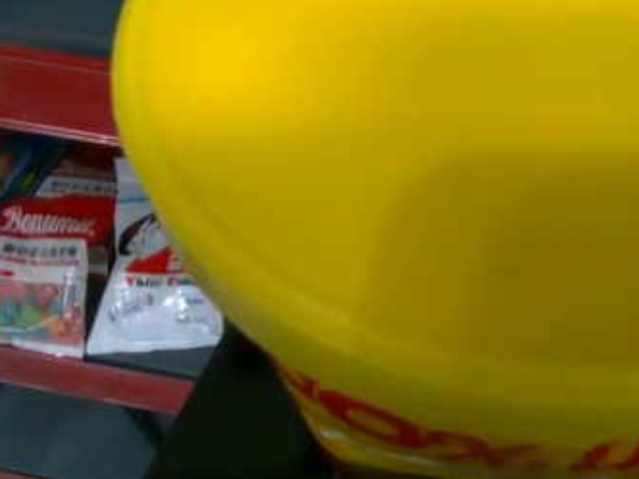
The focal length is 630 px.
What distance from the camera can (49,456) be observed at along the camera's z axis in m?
1.04

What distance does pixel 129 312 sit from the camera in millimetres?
677

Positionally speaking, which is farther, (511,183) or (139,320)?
(139,320)

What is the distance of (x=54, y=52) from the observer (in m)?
0.30

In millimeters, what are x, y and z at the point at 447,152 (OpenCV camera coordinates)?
(11, -8, 54)

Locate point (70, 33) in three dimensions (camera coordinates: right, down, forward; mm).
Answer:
(-114, -96, 304)

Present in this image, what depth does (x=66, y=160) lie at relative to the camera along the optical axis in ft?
2.61

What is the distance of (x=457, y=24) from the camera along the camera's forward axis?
5.9 cm

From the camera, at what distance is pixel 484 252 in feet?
0.16

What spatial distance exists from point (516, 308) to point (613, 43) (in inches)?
1.13

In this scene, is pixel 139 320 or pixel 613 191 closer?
pixel 613 191

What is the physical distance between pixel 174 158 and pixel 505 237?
2.9cm

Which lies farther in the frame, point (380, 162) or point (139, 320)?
point (139, 320)

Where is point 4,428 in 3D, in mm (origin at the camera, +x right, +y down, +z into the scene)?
(-483, 292, 1072)

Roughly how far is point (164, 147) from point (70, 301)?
0.68 metres

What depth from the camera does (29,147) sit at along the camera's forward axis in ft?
2.64

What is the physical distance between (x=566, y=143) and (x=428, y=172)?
0.042ft

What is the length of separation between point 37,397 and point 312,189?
1154 millimetres

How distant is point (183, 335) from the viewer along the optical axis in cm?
66.6

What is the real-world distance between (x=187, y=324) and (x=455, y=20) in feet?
2.08

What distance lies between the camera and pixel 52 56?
302mm
